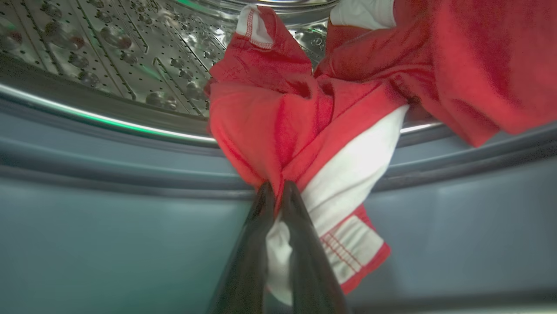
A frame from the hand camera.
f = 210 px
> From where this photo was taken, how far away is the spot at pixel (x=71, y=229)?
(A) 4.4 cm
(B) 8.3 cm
(B)
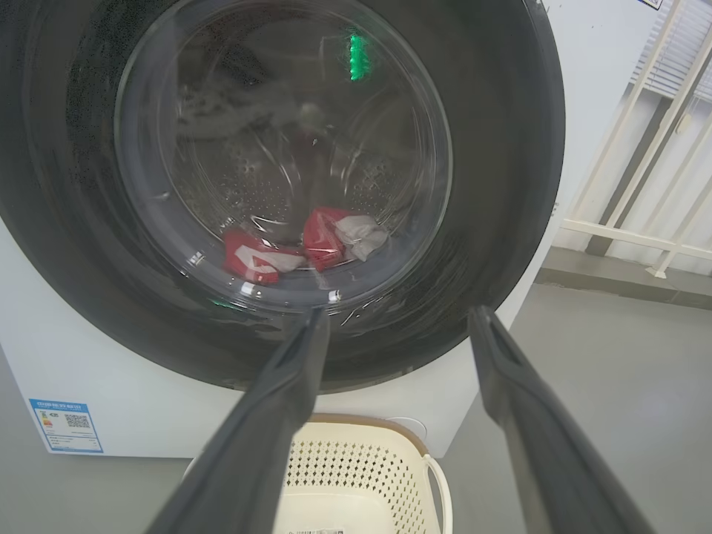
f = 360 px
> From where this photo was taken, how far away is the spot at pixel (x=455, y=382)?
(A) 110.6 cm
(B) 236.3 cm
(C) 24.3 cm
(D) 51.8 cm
(D)
